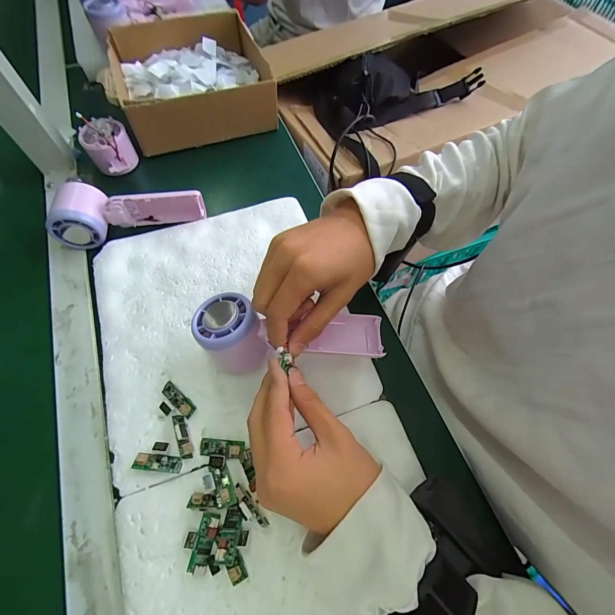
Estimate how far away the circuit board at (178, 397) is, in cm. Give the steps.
Endpoints: (164, 385), (192, 414)
Real span ≈ 3.7 cm
Span in pixels = sqrt((192 - 164)^2 + (414 - 385)^2) = 40 px
Focal length ≈ 330 px
Distance = focal length * real span / span in pixels = 330 * 3.7 / 40 = 30.5 cm
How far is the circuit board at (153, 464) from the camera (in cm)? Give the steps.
Endpoints: (134, 459), (182, 465)
Real span ≈ 4.1 cm
Span in pixels = sqrt((182 - 134)^2 + (465 - 459)^2) = 48 px
Distance = focal length * real span / span in pixels = 330 * 4.1 / 48 = 28.2 cm
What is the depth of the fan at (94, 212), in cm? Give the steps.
Endpoints: (50, 204), (206, 217)
Real span ≈ 18.4 cm
Span in pixels = sqrt((206 - 50)^2 + (217 - 204)^2) = 157 px
Distance = focal length * real span / span in pixels = 330 * 18.4 / 157 = 38.7 cm
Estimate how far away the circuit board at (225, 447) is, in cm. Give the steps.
Endpoints: (200, 446), (244, 450)
Real span ≈ 3.9 cm
Span in pixels = sqrt((244 - 200)^2 + (450 - 446)^2) = 44 px
Distance = focal length * real span / span in pixels = 330 * 3.9 / 44 = 29.2 cm
